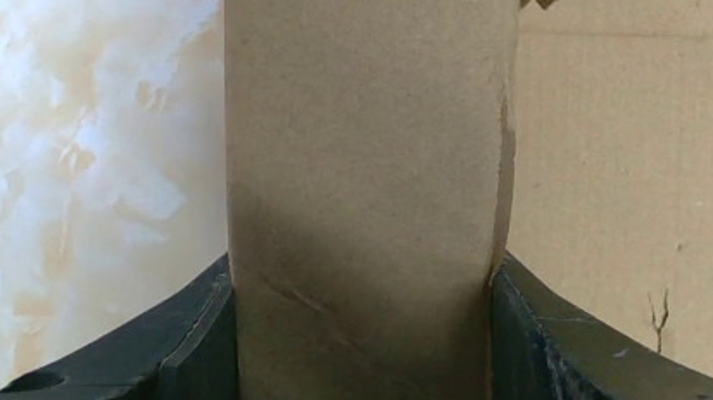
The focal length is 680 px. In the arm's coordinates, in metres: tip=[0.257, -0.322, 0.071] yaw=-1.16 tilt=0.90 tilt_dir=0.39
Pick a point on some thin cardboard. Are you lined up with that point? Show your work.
Thin cardboard: at (712, 169)
Going straight down, the gripper lands at: (370, 256)
Gap right in the image ≈ 0.106 m
Gap up in the image ≈ 0.021 m
Image right, in the arm's axes = (cos(yaw), sin(yaw)) = (cos(-1.16), sin(-1.16)) = (0.399, -0.917)
Image up, in the arm's axes = (-sin(yaw), cos(yaw)) = (0.917, 0.399)
Move = gap right * image right + gap up * image up = 0.106 * (0.399, -0.917) + 0.021 * (0.917, 0.399) = (0.062, -0.089) m
Goal = tip + move = (0.257, -0.322) + (0.062, -0.089) = (0.319, -0.411) m
Length of the move = sqrt(0.062^2 + (-0.089)^2) = 0.108 m
Lined up (within 0.02 m)? 0.108 >= 0.02, so no
